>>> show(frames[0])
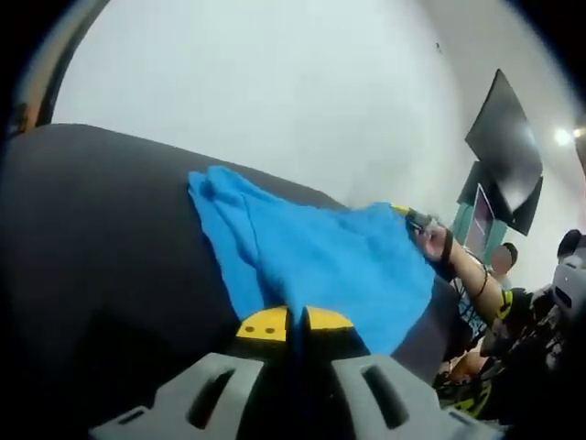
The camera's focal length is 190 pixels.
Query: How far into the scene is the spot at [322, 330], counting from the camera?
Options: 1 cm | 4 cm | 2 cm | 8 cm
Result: 8 cm
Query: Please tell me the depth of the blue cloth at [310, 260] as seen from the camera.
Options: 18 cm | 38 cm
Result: 18 cm
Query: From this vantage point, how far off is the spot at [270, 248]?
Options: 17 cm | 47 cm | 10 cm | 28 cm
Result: 17 cm
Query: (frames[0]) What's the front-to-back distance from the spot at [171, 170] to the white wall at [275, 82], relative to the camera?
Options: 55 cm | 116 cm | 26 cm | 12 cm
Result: 26 cm
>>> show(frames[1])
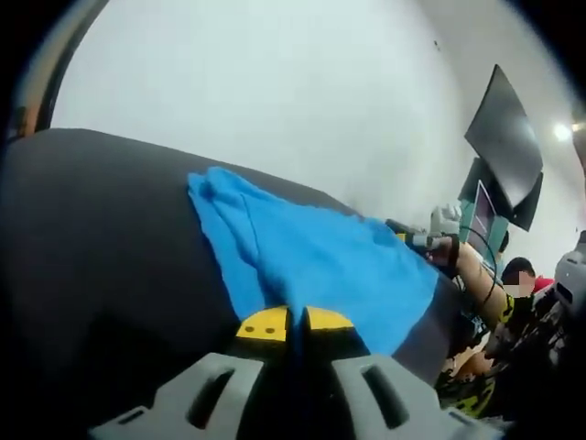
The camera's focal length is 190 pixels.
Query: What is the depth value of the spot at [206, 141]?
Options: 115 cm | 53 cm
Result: 53 cm
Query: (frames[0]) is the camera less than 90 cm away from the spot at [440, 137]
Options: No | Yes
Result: No
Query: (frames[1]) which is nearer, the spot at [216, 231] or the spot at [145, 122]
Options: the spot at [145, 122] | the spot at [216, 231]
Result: the spot at [216, 231]
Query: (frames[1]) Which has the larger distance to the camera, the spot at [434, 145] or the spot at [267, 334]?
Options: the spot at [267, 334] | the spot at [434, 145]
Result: the spot at [434, 145]
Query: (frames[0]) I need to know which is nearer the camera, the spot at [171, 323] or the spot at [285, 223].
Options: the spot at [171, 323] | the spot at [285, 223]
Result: the spot at [171, 323]
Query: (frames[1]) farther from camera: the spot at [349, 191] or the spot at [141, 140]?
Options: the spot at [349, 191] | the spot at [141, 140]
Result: the spot at [349, 191]
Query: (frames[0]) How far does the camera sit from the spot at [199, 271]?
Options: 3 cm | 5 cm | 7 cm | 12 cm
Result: 12 cm
